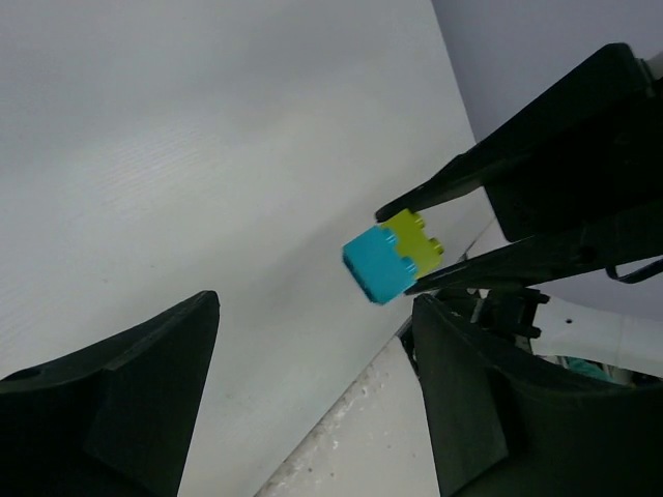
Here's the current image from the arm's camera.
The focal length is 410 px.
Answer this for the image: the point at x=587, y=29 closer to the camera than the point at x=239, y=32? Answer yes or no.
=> No.
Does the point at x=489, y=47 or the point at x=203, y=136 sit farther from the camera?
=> point at x=489, y=47
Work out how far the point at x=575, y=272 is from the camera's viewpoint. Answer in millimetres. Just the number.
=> 182
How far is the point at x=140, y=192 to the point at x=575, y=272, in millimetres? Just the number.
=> 315
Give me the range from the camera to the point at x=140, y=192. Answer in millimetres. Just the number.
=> 336
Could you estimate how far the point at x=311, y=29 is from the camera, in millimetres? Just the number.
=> 454
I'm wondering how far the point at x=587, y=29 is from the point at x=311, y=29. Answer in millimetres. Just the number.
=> 389
